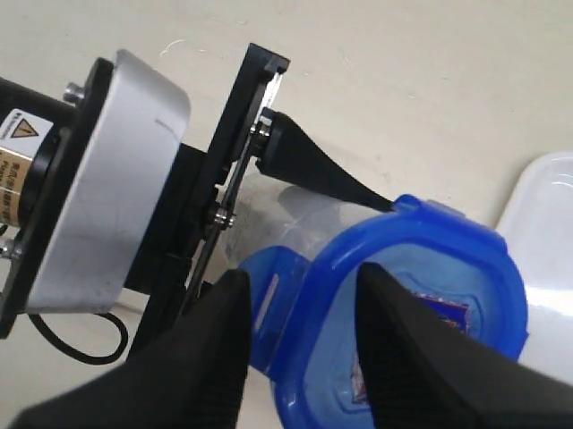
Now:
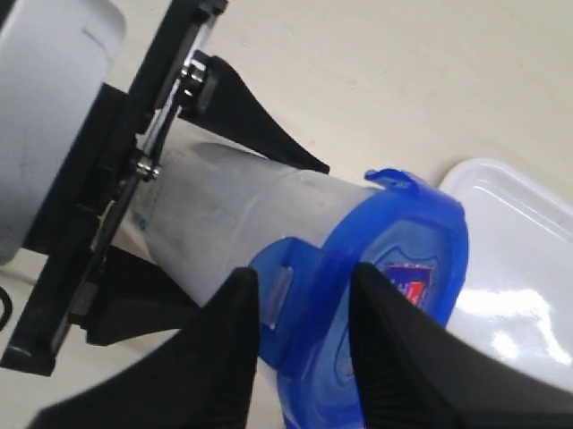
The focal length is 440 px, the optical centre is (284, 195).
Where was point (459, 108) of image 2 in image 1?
[526, 107]
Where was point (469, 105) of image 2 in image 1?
[536, 102]
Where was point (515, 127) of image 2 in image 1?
out of view
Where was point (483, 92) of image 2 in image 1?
[549, 88]
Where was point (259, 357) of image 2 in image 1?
on the gripper
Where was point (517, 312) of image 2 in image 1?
out of view
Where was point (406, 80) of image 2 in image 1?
[466, 90]
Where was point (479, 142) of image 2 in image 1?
[553, 137]
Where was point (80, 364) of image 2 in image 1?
hidden
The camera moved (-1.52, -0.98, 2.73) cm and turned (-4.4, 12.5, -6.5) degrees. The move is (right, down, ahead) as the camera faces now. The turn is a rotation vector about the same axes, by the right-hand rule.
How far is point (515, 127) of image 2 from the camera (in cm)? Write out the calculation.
In image 1: out of view, so can't triangulate
Depth by eye ≈ 29.8 cm
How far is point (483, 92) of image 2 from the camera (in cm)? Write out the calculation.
In image 1: (549, 88)
Lens distortion: small
Without the rotation = (549, 88) rotated by (4.4, -12.5, 6.5) degrees = (446, 87)
Parallax in x = 446 - 483 = -37 px
Pixels from centre = 446 - 284 = 162 px
Depth = (focal length × move right - pixels from centre × move ahead) / parallax = (440 × (-1.52) - 162 × 2.73) / (-37) = (-668.8 - 442.26) / (-37) = -1111.06 / (-37) = 30.0 cm
